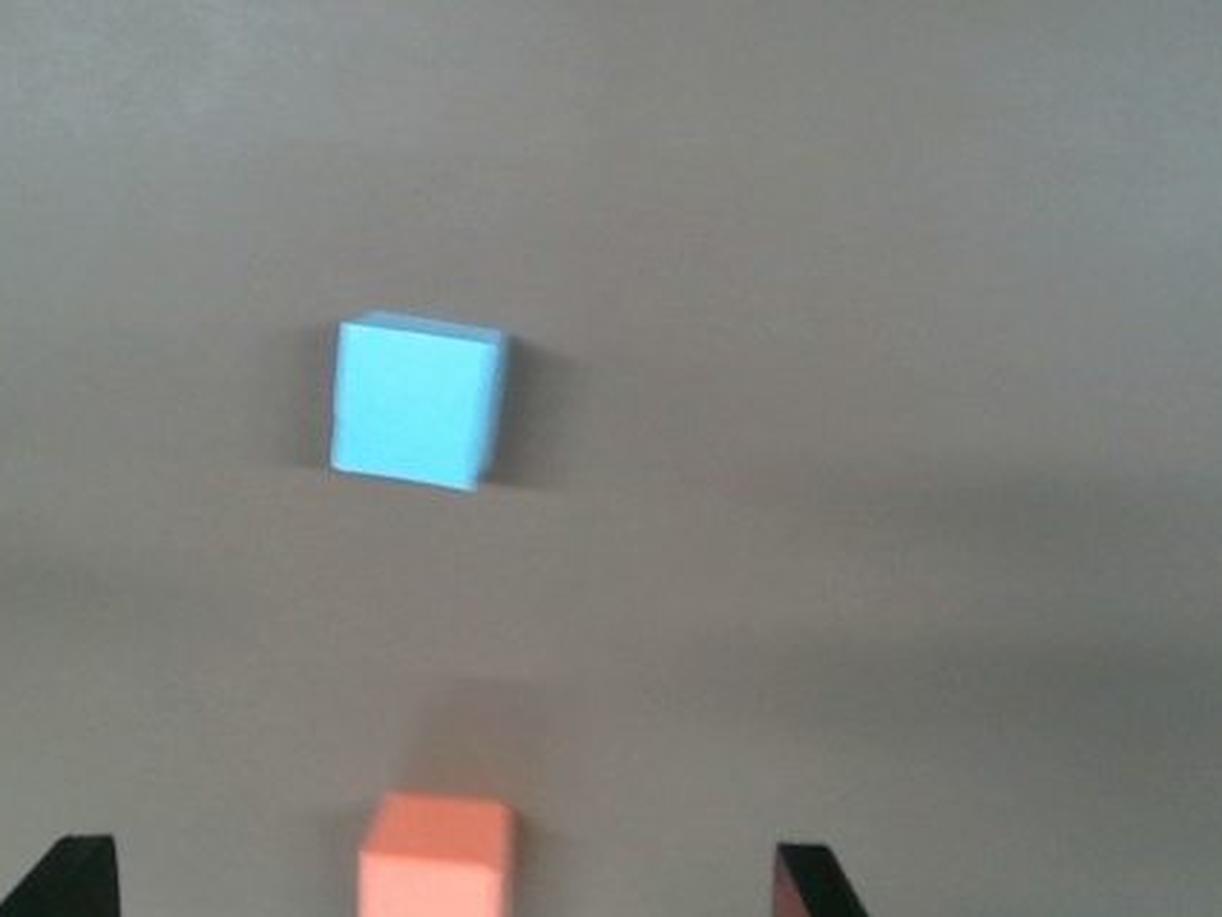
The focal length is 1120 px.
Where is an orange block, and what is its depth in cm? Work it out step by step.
Position in the image: (438, 849)
Opposite edges: (361, 886), (507, 897)
Span in pixels = sqrt((507 - 361)^2 + (897 - 886)^2) = 146 px
Real span: about 6.7 cm
Distance from the camera = focal length * real span / span in pixels = 1120 * 6.7 / 146 = 51.4 cm
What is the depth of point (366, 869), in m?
0.504
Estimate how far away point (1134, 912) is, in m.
0.537
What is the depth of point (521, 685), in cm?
53.8
